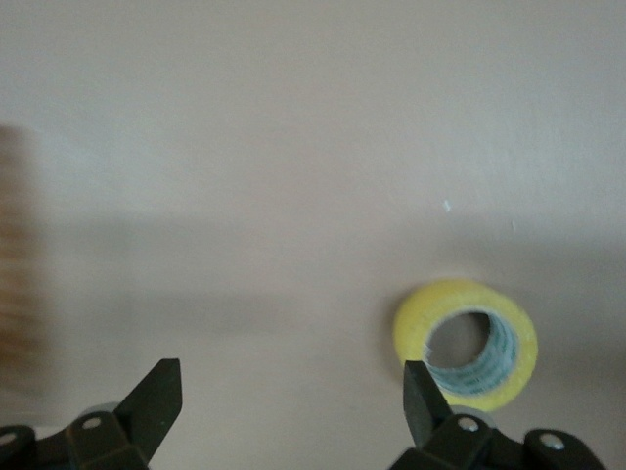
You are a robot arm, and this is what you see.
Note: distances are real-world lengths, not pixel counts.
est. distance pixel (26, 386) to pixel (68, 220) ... 167 mm
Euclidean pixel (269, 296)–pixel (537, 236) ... 252 mm
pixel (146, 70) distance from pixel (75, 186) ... 122 mm
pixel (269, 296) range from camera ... 352 mm
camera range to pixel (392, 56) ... 327 mm
